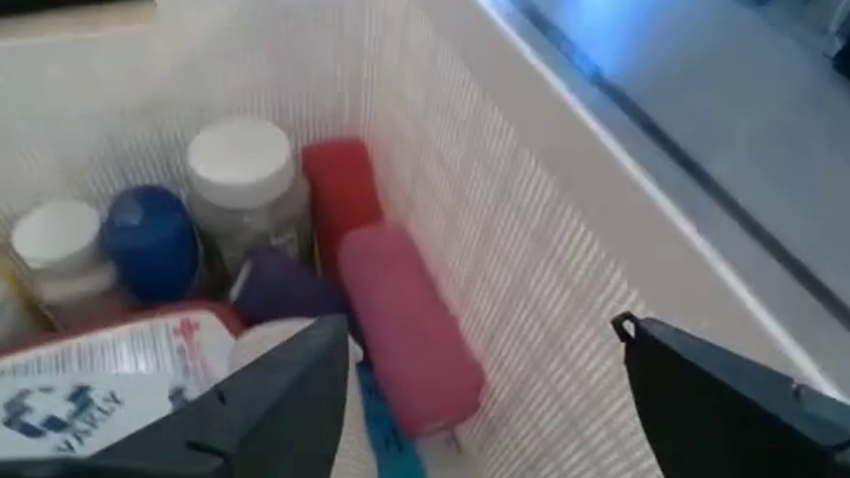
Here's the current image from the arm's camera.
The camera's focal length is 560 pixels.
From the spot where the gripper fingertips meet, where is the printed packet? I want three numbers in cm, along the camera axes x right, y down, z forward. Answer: (-14.3, 3.4, 8.8)
